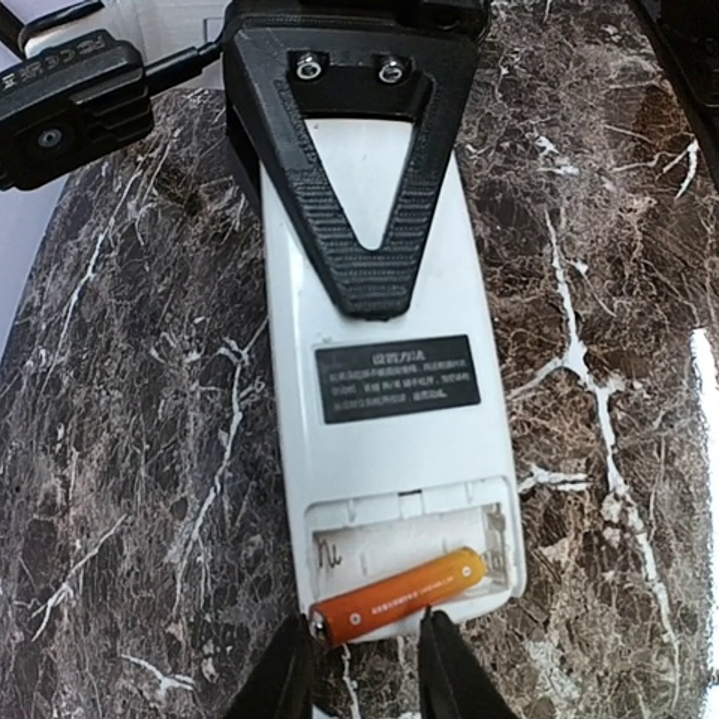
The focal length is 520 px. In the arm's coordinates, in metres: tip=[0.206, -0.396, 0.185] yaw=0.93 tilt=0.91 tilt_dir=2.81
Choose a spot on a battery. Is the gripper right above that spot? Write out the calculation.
Battery: at (352, 614)
Going straight down, the gripper lands at: (377, 631)
Offset right in the image ≈ -0.005 m
Offset up in the image ≈ 0.004 m
Image right, in the arm's axes = (cos(yaw), sin(yaw)) = (cos(0.93), sin(0.93)) = (0.598, 0.802)
Image up, in the arm's axes = (-sin(yaw), cos(yaw)) = (-0.802, 0.598)
Move = offset right · image right + offset up · image up = -0.005 · (0.598, 0.802) + 0.004 · (-0.802, 0.598) = (-0.006, -0.002) m
Target = tip + move = (0.206, -0.396) + (-0.006, -0.002) = (0.200, -0.398) m
Length of the move = √((-0.006)² + (-0.002)²) = 0.006 m
Lined up (within 0.02 m)? 0.006 < 0.02, so yes
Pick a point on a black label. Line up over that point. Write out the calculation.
Black label: at (418, 375)
Going straight down, the gripper lands at: (377, 631)
Offset right in the image ≈ 0.012 m
Offset up in the image ≈ 0.055 m
Image right, in the arm's axes = (cos(yaw), sin(yaw)) = (cos(0.93), sin(0.93)) = (0.598, 0.802)
Image up, in the arm's axes = (-sin(yaw), cos(yaw)) = (-0.802, 0.598)
Move = offset right · image right + offset up · image up = 0.012 · (0.598, 0.802) + 0.055 · (-0.802, 0.598) = (-0.037, 0.043) m
Target = tip + move = (0.206, -0.396) + (-0.037, 0.043) = (0.169, -0.353) m
Length of the move = √((-0.037)² + 0.043²) = 0.057 m
Already lined up (within 0.02 m)? 0.057 ≥ 0.02, so no
